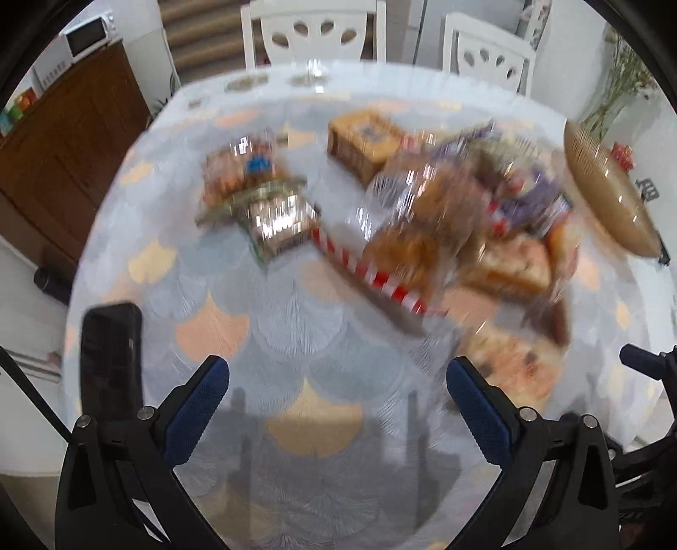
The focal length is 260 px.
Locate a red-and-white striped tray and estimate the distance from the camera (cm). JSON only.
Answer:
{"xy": [372, 270], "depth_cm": 16.3}

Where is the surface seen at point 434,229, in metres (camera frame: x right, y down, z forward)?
(0.064, -0.034, 0.158)

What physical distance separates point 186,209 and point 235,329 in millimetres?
135

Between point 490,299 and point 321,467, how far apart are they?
0.18 meters

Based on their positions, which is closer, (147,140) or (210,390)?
(210,390)

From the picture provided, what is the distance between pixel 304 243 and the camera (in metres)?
0.20

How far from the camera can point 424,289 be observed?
0.525 feet

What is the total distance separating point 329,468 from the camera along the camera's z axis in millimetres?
134

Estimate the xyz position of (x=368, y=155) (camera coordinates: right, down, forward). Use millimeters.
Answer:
(27, -107, 199)

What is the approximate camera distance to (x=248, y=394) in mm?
153

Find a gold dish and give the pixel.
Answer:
(609, 190)

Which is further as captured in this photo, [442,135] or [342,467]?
[442,135]

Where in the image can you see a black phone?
[110, 360]

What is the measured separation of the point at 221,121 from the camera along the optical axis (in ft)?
0.92

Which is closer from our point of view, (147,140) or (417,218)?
(417,218)

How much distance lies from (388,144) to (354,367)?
0.18 m

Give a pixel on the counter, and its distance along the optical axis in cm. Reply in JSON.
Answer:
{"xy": [295, 338], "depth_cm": 17.0}

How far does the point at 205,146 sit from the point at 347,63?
0.39 metres

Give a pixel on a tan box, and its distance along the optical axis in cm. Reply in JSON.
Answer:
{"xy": [363, 140], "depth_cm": 20.7}

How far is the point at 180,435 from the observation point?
6.1 cm

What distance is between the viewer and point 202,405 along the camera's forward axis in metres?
0.08

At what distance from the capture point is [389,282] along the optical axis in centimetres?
16.0
